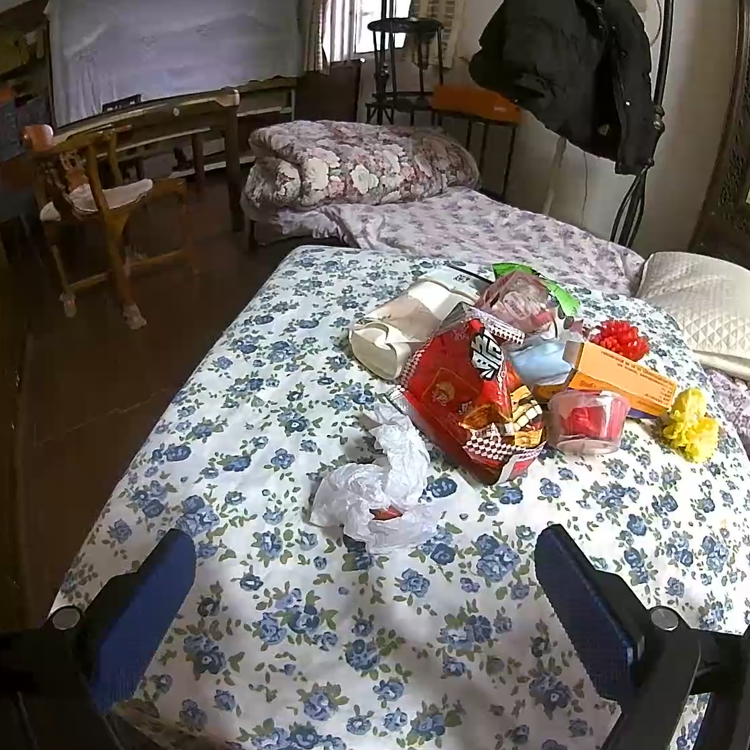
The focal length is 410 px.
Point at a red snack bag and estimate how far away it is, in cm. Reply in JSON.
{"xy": [460, 389], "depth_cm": 24.2}
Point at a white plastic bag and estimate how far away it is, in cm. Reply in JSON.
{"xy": [356, 488], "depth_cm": 18.4}
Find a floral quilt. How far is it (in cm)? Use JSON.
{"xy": [307, 165], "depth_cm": 105.0}
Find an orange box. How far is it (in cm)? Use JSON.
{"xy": [598, 368], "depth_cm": 23.2}
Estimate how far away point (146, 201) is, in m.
1.09
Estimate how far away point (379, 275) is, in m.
0.42
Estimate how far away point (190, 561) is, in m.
0.10
